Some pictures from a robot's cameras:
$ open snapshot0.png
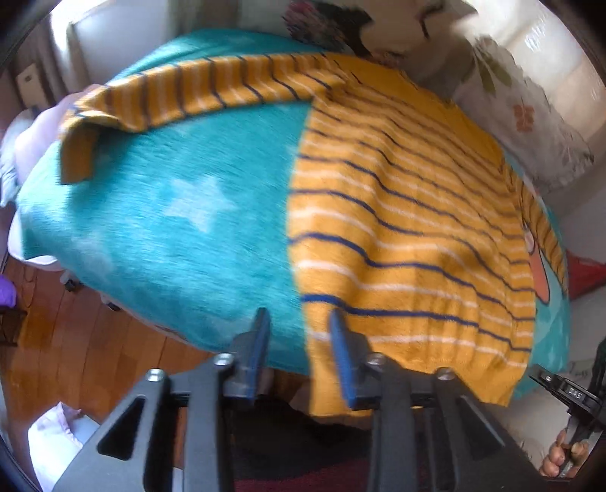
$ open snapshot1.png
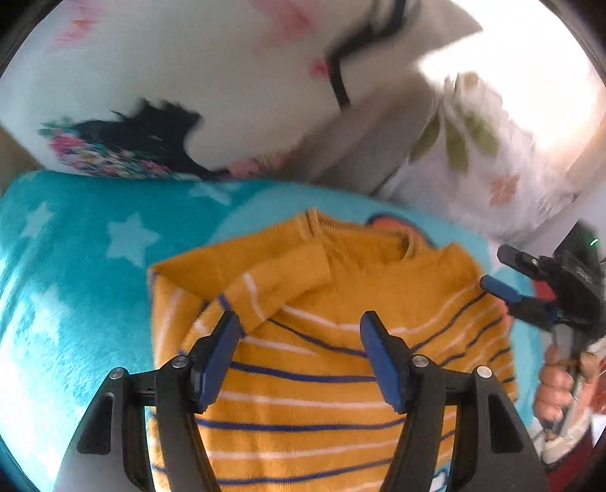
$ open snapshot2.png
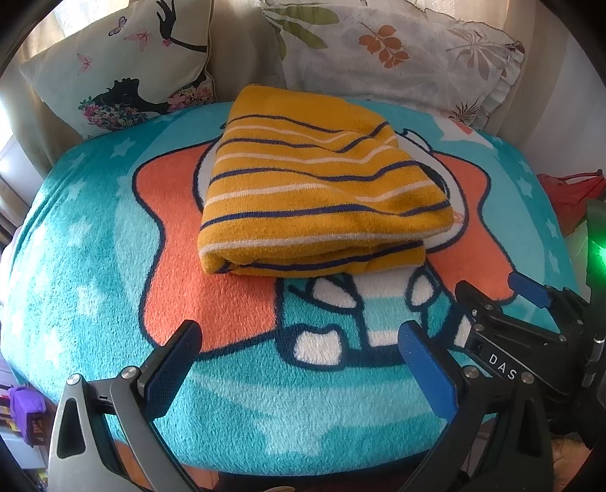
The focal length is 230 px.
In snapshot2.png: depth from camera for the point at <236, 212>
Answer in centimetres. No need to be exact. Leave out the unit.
16
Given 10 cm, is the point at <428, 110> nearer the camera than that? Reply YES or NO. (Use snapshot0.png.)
NO
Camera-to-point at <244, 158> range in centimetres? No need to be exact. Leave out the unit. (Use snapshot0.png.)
19
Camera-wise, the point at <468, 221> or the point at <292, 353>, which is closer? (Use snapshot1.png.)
point at <292, 353>
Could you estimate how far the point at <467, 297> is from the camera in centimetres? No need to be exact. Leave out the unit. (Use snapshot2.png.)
14
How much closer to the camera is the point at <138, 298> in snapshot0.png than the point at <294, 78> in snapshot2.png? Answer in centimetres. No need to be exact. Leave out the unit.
17
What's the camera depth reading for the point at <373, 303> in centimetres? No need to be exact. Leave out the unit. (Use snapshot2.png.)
19
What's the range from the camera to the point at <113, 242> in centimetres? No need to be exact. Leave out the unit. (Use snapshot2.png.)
21
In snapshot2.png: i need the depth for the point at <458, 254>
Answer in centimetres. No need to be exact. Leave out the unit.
22
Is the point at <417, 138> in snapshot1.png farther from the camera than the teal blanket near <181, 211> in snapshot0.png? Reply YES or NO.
YES
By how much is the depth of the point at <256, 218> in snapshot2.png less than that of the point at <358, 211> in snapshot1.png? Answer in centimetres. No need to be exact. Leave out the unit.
12
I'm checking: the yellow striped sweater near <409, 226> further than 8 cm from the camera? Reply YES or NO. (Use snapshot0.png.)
YES
